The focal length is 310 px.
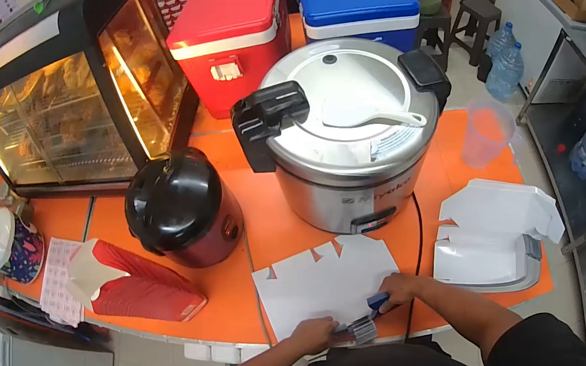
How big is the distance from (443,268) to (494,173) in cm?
33.8

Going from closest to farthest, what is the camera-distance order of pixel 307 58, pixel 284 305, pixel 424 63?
pixel 424 63 < pixel 307 58 < pixel 284 305

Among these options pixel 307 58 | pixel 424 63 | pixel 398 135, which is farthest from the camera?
pixel 307 58

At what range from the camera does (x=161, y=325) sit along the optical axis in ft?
2.72

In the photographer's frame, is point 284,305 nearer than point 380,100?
No

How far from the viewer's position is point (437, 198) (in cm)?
80.4

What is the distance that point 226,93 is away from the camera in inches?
35.87

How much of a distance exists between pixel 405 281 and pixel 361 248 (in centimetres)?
17.2

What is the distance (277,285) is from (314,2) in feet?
2.43

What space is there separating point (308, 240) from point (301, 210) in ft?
0.71

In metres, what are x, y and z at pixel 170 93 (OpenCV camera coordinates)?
(-0.419, -0.292, 0.944)

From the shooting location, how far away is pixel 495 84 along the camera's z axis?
5.863 ft

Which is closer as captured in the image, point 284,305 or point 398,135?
point 398,135

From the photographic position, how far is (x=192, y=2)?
0.83 meters

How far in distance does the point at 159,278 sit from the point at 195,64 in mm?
609

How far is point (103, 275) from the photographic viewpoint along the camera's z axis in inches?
15.43

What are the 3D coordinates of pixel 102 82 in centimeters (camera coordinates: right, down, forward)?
(-45.3, -22.0, 59.1)

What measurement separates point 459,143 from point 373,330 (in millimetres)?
644

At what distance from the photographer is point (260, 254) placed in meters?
0.90

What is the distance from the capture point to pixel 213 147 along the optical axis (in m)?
1.05

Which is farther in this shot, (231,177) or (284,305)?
(231,177)

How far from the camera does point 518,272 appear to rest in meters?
0.58

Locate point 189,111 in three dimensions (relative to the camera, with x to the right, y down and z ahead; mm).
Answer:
(-379, -254, 1050)
